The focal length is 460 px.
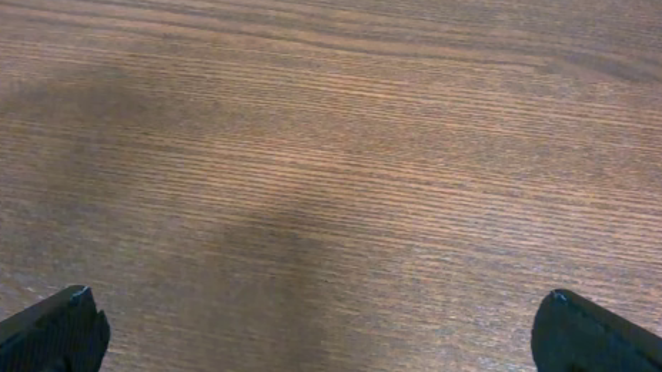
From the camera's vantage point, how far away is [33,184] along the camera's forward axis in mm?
204

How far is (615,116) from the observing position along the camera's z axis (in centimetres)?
22.7

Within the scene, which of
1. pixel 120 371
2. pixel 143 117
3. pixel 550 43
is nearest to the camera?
pixel 120 371

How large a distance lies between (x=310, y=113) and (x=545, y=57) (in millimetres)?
127

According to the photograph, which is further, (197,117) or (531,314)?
(197,117)

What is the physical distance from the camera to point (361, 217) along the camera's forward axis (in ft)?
0.657

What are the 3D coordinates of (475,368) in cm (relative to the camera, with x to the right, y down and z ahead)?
(5.4, 6.8, 17.4)

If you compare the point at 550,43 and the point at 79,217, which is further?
the point at 550,43

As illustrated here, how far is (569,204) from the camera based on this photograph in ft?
0.673

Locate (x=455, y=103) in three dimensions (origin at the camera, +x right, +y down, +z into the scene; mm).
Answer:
(61, -41, 228)

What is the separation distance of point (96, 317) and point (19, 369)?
24 millimetres

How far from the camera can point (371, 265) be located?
19.1cm

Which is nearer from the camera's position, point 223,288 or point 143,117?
point 223,288

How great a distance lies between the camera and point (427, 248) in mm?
195

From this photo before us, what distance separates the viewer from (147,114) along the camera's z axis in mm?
221

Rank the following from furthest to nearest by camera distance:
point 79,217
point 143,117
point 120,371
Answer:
point 143,117, point 79,217, point 120,371

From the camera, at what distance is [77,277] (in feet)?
0.610

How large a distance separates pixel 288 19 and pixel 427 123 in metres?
0.097

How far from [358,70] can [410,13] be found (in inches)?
1.98

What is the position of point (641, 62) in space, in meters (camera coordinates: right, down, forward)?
(0.161, -0.065, 0.242)

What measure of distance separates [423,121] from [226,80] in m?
0.100

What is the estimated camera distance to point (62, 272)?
18.6cm

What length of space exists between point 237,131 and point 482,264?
0.124 metres
